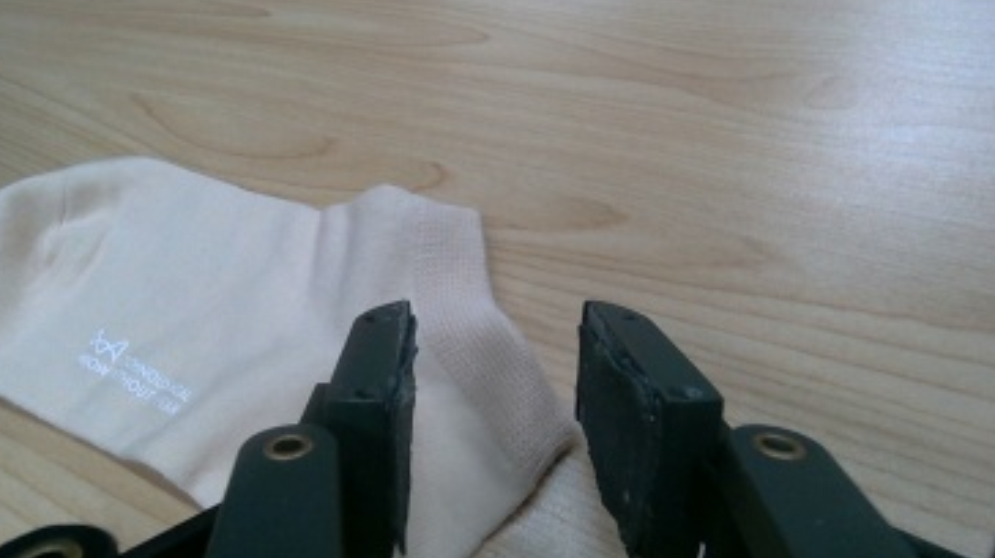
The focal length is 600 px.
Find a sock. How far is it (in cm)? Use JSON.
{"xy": [170, 321], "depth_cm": 15.9}
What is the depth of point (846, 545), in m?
0.054
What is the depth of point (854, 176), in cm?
14.1
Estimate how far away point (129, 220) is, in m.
0.185
